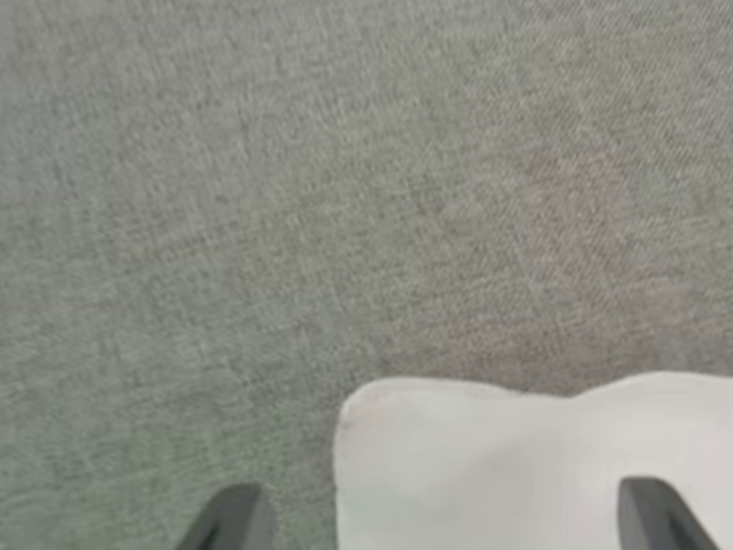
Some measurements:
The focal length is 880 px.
From where the picture was taken, the point at x=520, y=171 is about 15.8 cm away.
Relative to the camera, the point at x=636, y=219 sits at a depth of 15.3 cm.
From where the picture was taken, the point at x=80, y=335 is about 15.3 cm away.
Of the point at x=474, y=63 and the point at x=369, y=508, the one sitting further away is the point at x=474, y=63.
